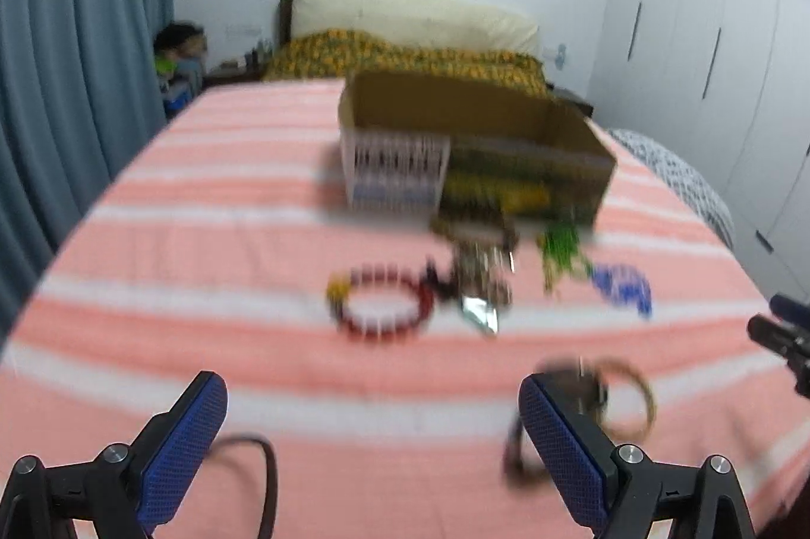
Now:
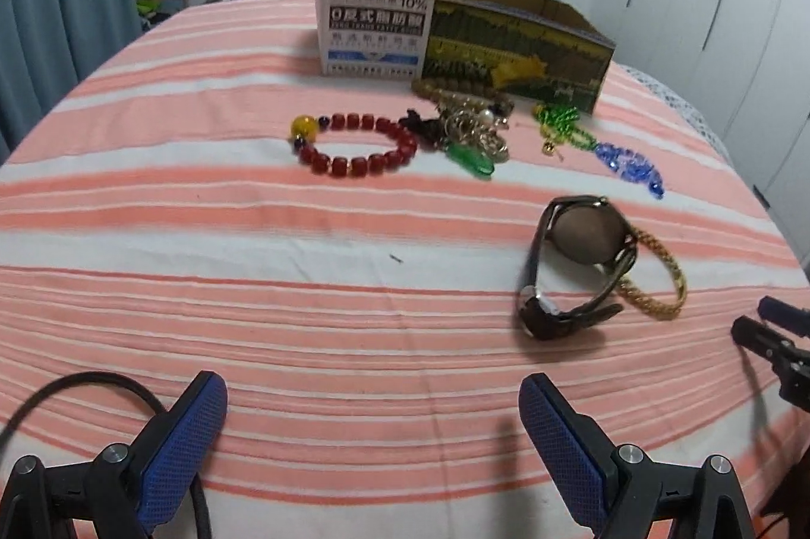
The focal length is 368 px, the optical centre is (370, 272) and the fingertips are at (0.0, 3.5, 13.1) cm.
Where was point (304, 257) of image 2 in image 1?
[347, 419]
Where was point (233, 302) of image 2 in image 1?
[288, 450]
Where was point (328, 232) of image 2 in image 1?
[363, 396]
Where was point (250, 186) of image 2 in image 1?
[296, 348]
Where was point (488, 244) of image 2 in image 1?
[492, 397]
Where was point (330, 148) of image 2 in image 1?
[362, 308]
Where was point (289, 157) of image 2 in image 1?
[327, 320]
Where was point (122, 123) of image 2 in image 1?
[165, 254]
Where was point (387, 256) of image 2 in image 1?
[410, 417]
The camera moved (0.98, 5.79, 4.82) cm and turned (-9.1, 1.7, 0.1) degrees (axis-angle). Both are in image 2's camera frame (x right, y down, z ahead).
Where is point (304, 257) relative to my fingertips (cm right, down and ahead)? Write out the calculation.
In image 1: (347, 419)
Lens distortion: too large to triangulate
Estimated depth ~ 15.6 cm
Right of the camera = (x - centre x) * depth / focal length = (304 - 370) * 15.6 / 368 = -2.8 cm
Down from the camera = (y - centre y) * depth / focal length = (257 - 272) * 15.6 / 368 = -0.6 cm
Offset = (right, down, depth) - fingertips = (-2.8, -0.6, 15.6) - (0.0, 3.5, 13.1) = (-2.8, -4.1, 2.5) cm
Between the fingers? no
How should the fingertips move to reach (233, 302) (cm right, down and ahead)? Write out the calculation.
In image 1: (288, 450)
Lens distortion: too large to triangulate
Estimated depth ~ 13.9 cm
Right of the camera ~ -5.4 cm
Down from the camera ~ 1.2 cm
Offset = (right, down, depth) - fingertips = (-5.4, 1.2, 13.9) - (0.0, 3.5, 13.1) = (-5.4, -2.3, 0.8) cm
Between the fingers? no
